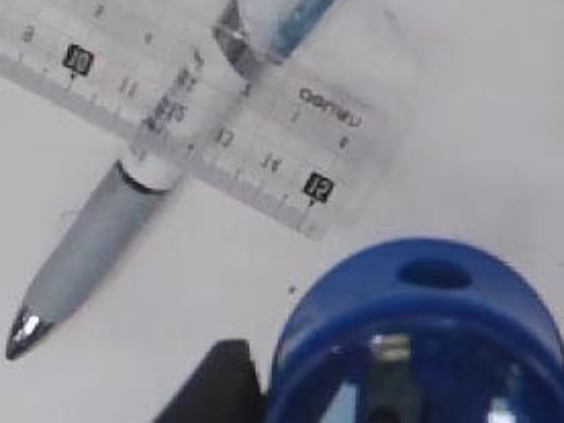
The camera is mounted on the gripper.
The distance from the camera to the surface at (207, 52) is nineteen centimetres.
The surface at (70, 219) sits twenty-two centimetres from the camera.
The range from the camera to the surface at (428, 223) is twenty centimetres.
